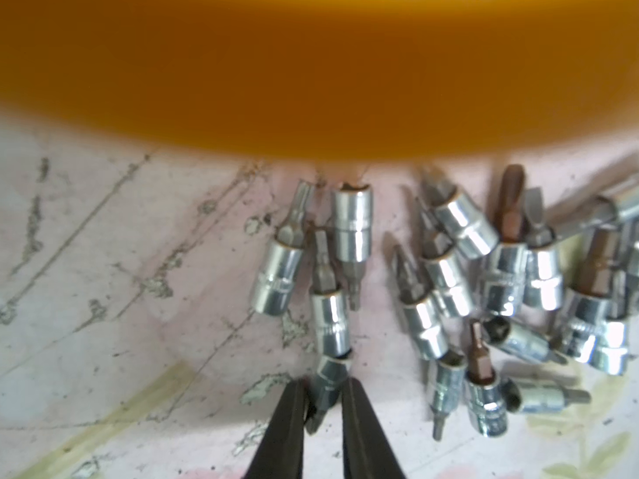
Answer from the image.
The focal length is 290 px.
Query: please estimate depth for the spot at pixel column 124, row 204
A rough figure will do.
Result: approx. 7 centimetres
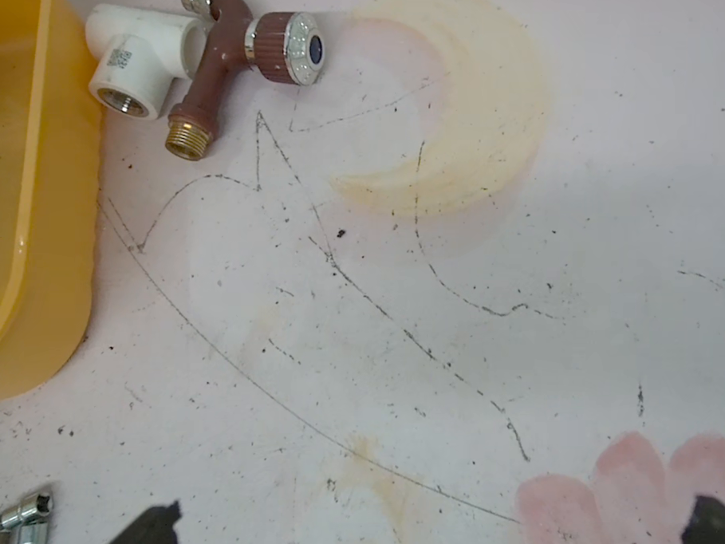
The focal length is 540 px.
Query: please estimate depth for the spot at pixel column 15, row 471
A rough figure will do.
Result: approx. 30 centimetres
